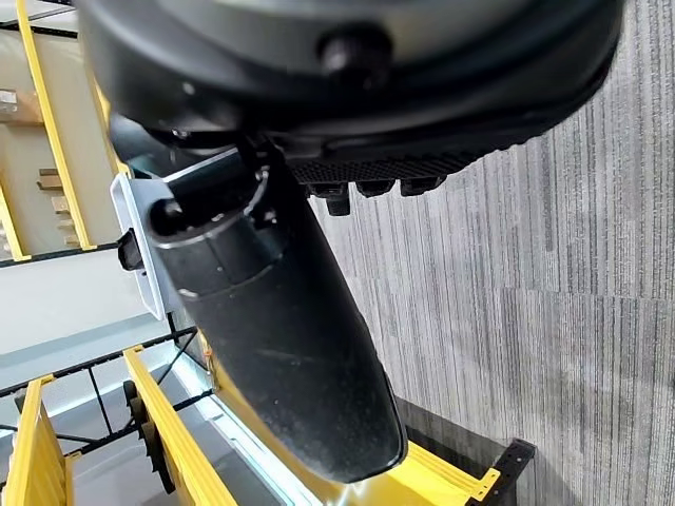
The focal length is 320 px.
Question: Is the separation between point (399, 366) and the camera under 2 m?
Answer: Yes.

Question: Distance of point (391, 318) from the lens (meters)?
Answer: 0.983 m.

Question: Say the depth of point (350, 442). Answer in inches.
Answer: 4.0 in.

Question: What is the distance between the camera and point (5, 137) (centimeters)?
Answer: 203.6 cm.

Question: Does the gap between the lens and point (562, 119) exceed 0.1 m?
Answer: No.

